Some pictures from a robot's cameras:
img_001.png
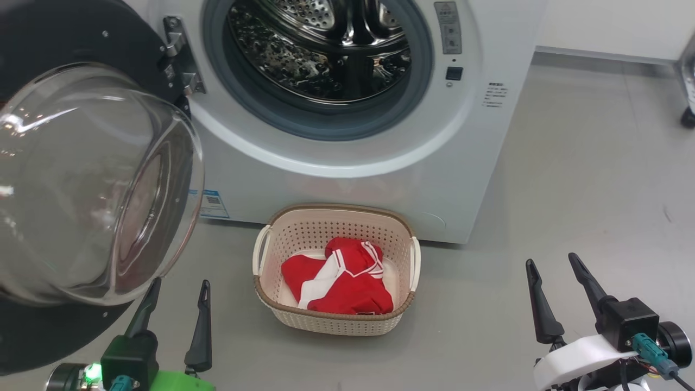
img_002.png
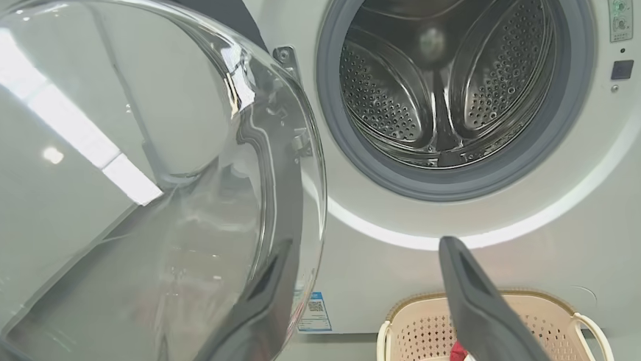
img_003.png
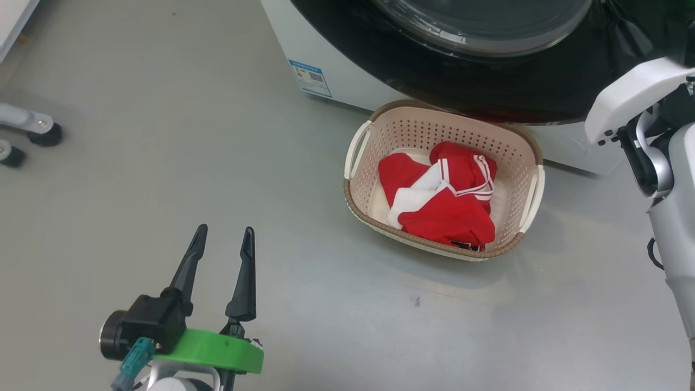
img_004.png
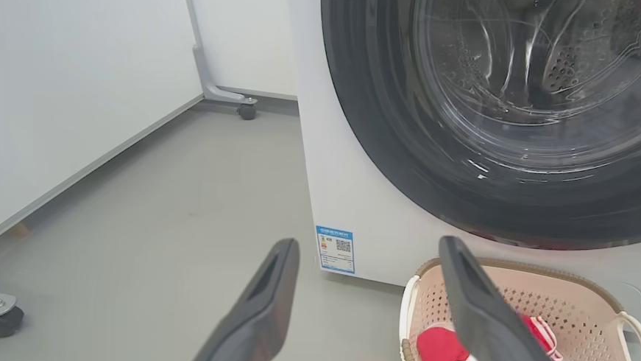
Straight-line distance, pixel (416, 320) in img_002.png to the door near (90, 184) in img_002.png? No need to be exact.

Straight-line distance, pixel (416, 320) in img_002.png to the door near (90, 184) in img_002.png: 0.48 m.

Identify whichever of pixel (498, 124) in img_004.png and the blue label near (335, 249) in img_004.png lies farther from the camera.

Of pixel (498, 124) in img_004.png and the blue label near (335, 249) in img_004.png, the one with the larger depth is the blue label near (335, 249) in img_004.png.

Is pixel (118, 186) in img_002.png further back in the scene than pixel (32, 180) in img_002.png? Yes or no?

Yes.

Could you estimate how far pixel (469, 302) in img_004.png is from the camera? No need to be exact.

From where the picture was taken, pixel (469, 302) in img_004.png is about 0.07 m away.

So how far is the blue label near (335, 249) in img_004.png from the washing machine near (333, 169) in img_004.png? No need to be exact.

The 3D distance between the blue label near (335, 249) in img_004.png and the washing machine near (333, 169) in img_004.png comes to 0.16 m.

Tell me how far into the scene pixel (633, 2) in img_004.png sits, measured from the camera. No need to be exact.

Relative to the camera, pixel (633, 2) in img_004.png sits at a depth of 0.31 m.

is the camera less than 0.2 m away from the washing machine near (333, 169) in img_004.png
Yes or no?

No.

